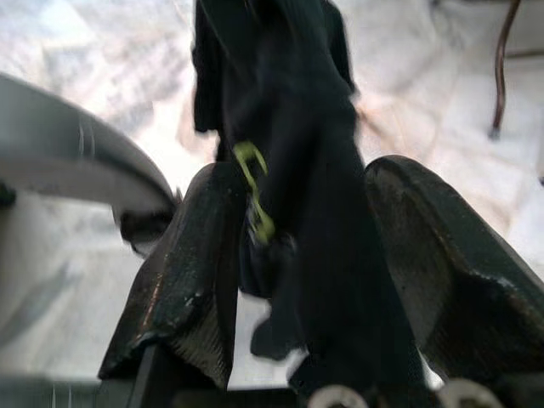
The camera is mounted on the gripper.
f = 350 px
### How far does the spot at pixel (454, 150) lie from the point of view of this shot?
97 cm

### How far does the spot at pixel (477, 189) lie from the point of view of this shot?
91 cm

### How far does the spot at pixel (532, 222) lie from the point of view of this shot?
87 cm

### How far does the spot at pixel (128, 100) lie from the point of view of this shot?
104 cm

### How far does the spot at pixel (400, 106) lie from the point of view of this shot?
104 cm

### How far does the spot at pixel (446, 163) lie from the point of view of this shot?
95 cm

